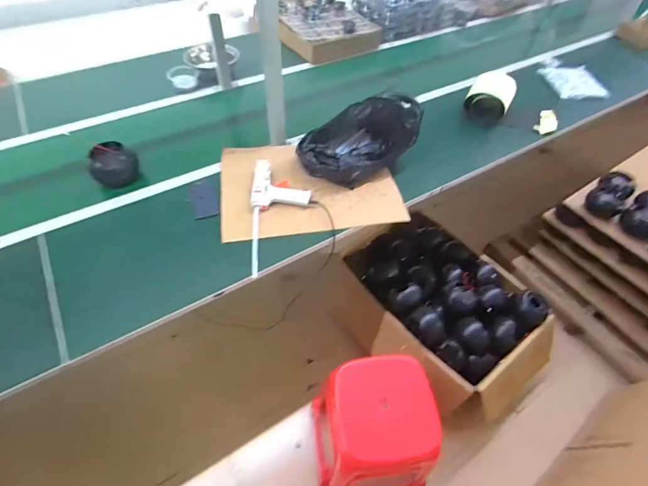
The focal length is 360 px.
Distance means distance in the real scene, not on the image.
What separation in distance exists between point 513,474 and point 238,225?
1.79 metres

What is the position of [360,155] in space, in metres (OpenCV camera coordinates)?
(0.108, -0.257, 1.071)

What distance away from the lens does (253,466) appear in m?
1.30

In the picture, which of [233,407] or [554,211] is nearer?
[233,407]

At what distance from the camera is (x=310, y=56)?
1531mm

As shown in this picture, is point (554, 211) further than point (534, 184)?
No

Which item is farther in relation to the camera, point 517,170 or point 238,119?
point 517,170

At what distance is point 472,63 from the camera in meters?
1.94

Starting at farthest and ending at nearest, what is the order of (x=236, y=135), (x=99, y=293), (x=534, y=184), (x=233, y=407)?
(x=534, y=184) > (x=236, y=135) > (x=233, y=407) > (x=99, y=293)

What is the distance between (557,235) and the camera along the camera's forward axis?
1634mm

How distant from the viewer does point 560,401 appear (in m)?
1.63

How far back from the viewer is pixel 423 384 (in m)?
0.98

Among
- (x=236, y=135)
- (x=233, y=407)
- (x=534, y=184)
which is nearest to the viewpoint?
(x=233, y=407)

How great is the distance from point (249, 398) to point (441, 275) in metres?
0.84

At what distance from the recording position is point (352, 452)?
37.25 inches

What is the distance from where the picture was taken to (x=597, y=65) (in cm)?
179.1

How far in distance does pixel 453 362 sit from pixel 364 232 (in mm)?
585

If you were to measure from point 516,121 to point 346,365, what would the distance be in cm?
111.8

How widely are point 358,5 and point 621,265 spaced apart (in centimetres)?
162.0

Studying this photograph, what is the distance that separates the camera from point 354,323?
1.35 metres

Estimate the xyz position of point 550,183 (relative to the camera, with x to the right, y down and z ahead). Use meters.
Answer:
(1.300, -0.342, 2.091)

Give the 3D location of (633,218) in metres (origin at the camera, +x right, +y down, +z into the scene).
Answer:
(1.193, -0.096, 1.401)

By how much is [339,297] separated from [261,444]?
0.61m
